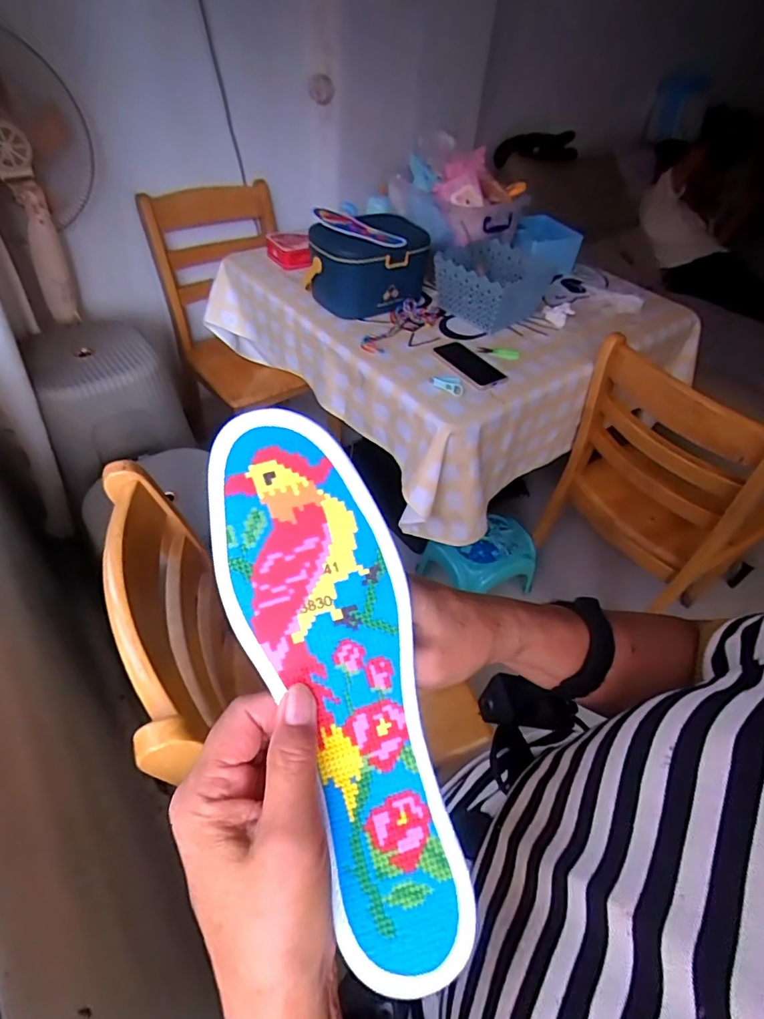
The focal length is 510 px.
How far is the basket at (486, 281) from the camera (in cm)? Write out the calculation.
Endpoints: (434, 275), (554, 275)
Actual size ≈ 30.7 cm
Apparent size = 554 - 434 = 120 px
Distance from the camera = focal length × actual size / apparent size = 510 × 30.7 / 120 = 130.5 cm
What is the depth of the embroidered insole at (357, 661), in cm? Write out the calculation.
Endpoints: (252, 410), (447, 984)
Actual size ≈ 26.5 cm
Apparent size = √((447 - 252)² + (984 - 410)²) = 606 px
Distance from the camera = focal length × actual size / apparent size = 510 × 26.5 / 606 = 22.3 cm
